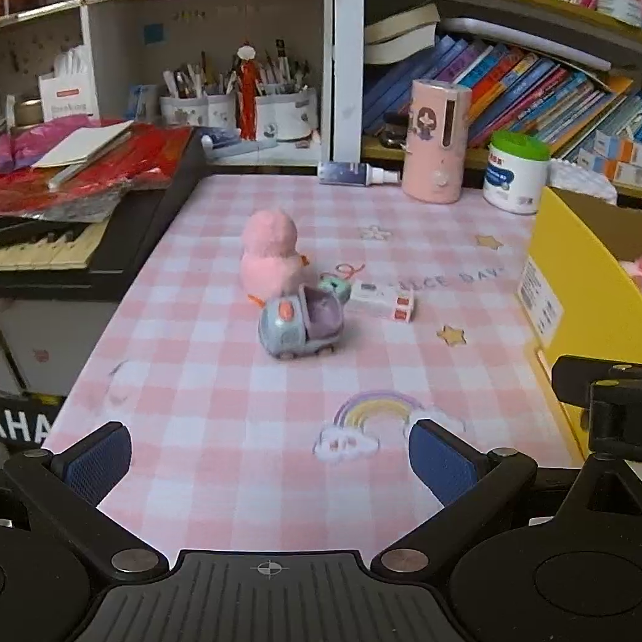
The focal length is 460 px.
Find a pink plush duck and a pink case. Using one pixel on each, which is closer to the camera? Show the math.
Pink plush duck: at (271, 269), depth ≈ 36.8 cm
Pink case: at (439, 108), depth ≈ 51.9 cm
Compare the depths: 36.8 < 51.9
Closer: pink plush duck
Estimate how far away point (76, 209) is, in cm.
46.6
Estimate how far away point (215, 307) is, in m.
0.410
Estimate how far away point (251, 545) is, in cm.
23.3
